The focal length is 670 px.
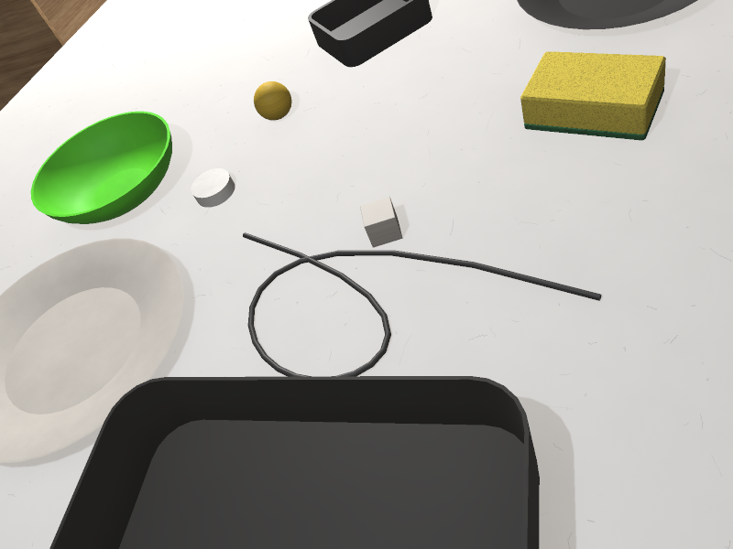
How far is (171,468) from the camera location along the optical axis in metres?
0.51

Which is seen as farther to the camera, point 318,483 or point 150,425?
point 150,425

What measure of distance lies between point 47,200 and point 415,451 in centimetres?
52.0

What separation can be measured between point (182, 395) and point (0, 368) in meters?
0.24

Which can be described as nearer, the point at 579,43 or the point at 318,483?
the point at 318,483

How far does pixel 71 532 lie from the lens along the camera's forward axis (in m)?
0.44

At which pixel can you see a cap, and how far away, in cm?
(213,188), 70.2 cm

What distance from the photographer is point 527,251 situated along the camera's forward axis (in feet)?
1.81

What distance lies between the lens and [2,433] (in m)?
0.57

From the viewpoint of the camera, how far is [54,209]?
739mm

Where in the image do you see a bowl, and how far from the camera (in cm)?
[104,169], 79.8 cm

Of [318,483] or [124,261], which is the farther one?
[124,261]

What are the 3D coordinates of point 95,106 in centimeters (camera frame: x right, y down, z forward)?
(-36.9, -22.9, 91.9)

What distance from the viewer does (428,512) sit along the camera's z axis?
0.44 metres

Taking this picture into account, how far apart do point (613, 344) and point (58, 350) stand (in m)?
0.49

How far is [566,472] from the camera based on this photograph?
1.410ft

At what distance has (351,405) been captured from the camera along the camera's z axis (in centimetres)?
47.2

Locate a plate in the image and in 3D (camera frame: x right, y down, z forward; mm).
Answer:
[82,340], at (-265, 62, 629)

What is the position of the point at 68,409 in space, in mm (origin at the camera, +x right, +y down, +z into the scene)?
(-256, 116, 579)

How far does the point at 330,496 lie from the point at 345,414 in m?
0.06
